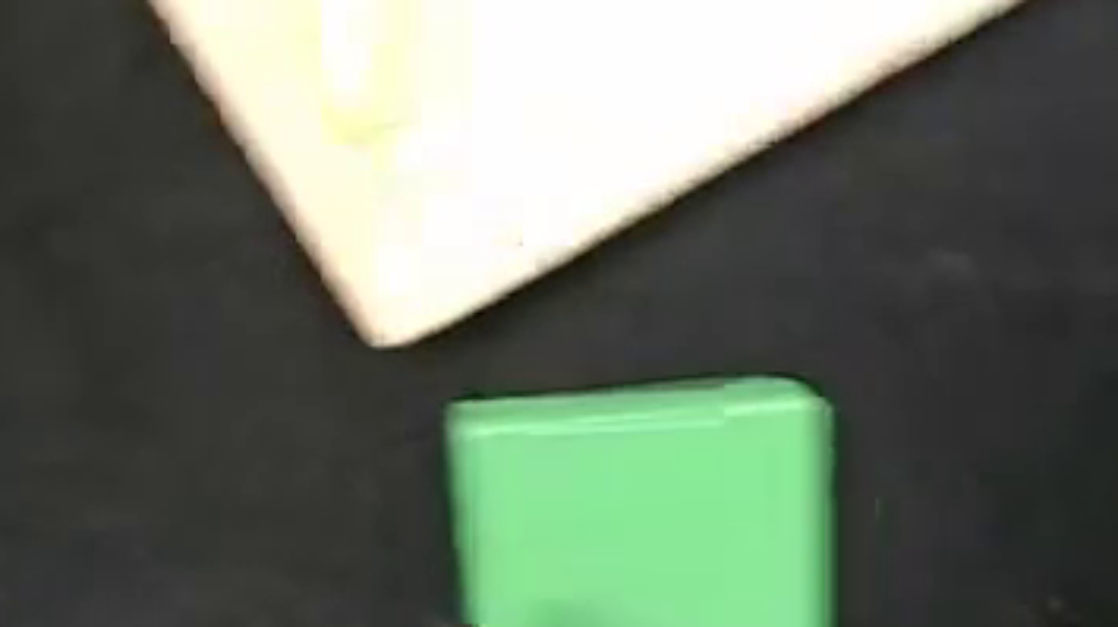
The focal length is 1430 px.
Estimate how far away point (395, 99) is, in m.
0.13
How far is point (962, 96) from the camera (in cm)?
13.9
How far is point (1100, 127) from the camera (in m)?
0.14
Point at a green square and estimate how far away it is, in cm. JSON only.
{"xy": [640, 527], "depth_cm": 13.9}
